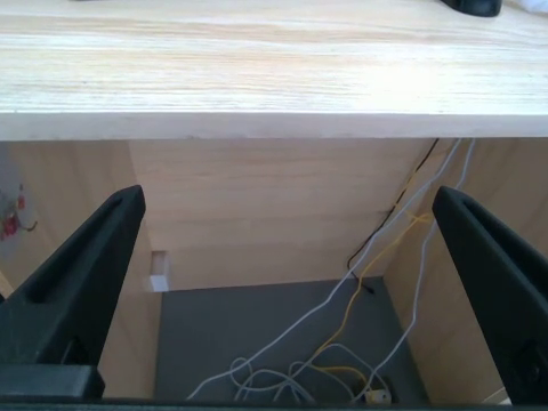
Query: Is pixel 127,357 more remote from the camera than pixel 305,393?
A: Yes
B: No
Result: B
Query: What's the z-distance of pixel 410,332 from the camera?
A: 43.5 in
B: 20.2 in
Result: A
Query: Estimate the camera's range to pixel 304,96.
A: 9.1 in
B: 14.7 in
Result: A
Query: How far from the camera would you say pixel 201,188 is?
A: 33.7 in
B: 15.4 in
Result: A
